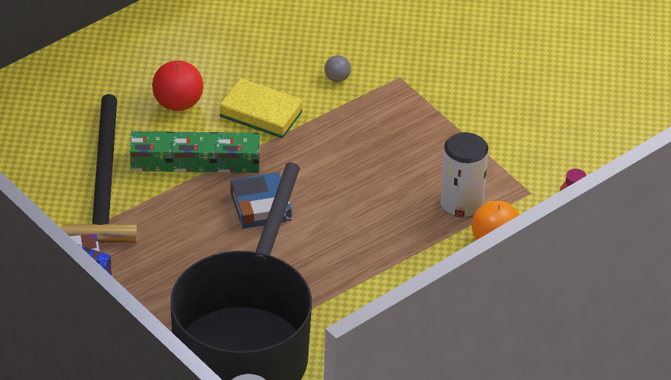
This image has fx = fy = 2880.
Looking at this photo, what's the depth of the box seen at (255, 199)? A rough figure will do. Tell me briefly. -> Somewhere near 434 centimetres.
Looking at this photo, what's the depth of the can seen at (464, 174)? A rough figure will do. Tell me briefly. -> Somewhere near 429 centimetres.
Looking at this photo, what's the depth of the sponge seen at (261, 108)? A rough figure will do. Tell me briefly. -> Somewhere near 449 centimetres.
